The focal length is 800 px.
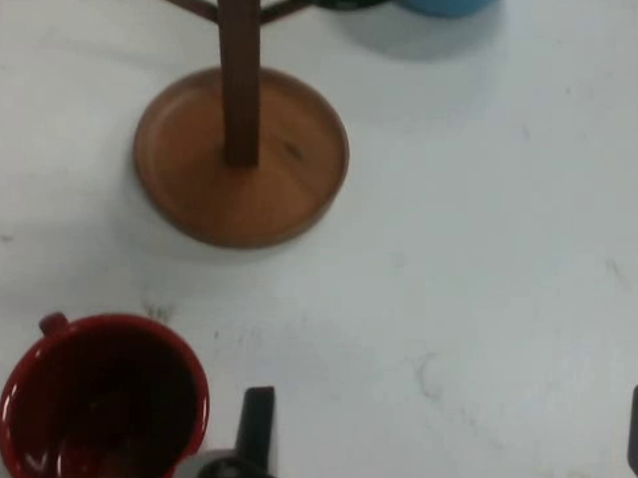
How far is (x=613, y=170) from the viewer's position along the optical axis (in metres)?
0.590

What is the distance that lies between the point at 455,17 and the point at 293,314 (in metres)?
0.297

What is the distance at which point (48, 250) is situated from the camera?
53.1 cm

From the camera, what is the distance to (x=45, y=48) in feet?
2.033

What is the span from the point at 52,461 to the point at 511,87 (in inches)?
16.70

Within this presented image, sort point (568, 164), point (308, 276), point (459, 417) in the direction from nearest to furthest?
point (459, 417), point (308, 276), point (568, 164)

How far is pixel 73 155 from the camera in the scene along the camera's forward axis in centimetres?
57.1

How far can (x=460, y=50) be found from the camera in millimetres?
644

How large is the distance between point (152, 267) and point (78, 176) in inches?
3.61

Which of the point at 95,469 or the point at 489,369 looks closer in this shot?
the point at 95,469

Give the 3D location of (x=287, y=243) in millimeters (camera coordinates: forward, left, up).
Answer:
(544, 22, -3)

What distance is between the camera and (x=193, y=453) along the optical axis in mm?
383

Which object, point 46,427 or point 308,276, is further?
point 308,276

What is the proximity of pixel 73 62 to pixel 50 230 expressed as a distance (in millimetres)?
149

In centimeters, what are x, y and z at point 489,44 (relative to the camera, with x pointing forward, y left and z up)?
(64.8, -13.7, 15.7)

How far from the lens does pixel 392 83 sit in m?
0.623

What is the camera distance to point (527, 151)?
59.6 cm

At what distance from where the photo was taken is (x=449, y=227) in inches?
21.98

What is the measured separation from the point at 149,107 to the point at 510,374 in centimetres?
31.1

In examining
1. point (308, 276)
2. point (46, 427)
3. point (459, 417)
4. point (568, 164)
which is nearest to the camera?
point (46, 427)

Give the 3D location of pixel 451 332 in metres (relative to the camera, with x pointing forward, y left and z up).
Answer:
(0.517, -0.086, -0.061)

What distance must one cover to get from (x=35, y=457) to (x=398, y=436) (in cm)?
20.5
